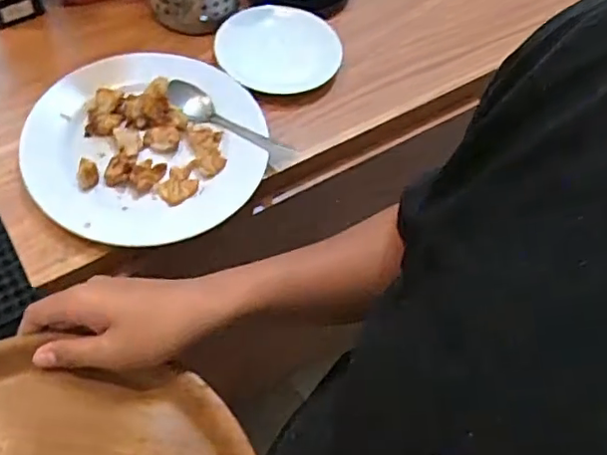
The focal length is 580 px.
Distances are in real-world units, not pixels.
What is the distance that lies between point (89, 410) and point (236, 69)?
43.0 centimetres

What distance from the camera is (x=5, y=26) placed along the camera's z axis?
2.116 feet

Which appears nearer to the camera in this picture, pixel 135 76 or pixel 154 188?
pixel 154 188

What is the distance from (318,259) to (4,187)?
0.34 m

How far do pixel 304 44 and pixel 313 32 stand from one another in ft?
0.06

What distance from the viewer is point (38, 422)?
1.315 feet

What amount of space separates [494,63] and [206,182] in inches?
15.36

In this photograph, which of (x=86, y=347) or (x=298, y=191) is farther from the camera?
(x=298, y=191)

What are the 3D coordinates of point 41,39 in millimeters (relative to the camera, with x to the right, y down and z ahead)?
(-324, -233, 664)

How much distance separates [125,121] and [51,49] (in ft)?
0.59

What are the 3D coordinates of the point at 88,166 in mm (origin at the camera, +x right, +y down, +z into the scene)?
(-216, -61, 552)

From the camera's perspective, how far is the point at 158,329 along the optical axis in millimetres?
409

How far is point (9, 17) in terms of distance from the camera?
0.64 metres

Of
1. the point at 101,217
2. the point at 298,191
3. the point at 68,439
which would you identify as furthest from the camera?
the point at 298,191

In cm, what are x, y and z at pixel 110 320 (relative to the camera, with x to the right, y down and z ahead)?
(-13.9, 6.6, 40.1)

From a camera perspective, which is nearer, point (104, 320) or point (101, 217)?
point (104, 320)

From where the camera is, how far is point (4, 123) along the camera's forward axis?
0.58 meters

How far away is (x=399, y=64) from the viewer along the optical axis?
70.7 centimetres

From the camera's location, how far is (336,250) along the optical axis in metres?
0.47

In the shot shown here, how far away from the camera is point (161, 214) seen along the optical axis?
560 mm

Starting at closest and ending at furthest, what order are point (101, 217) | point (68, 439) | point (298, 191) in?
1. point (68, 439)
2. point (101, 217)
3. point (298, 191)

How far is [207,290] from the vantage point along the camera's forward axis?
1.406 feet

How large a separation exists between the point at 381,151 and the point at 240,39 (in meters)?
0.21
